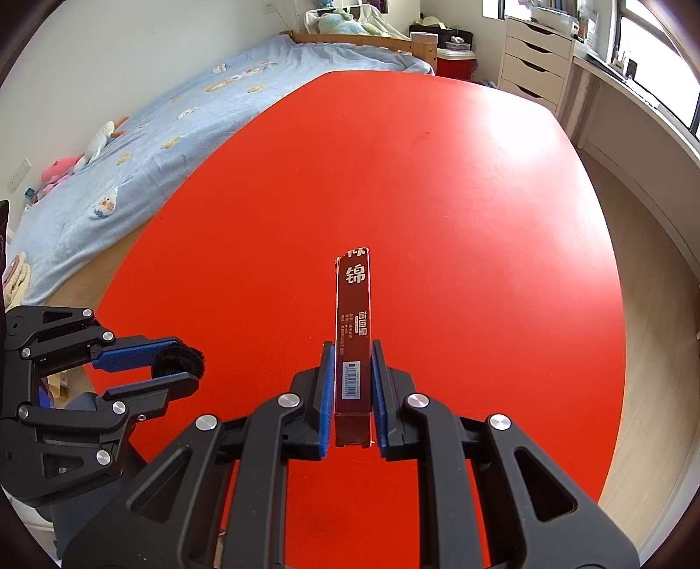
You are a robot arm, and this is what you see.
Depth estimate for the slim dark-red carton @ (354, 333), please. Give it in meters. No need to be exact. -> 0.12
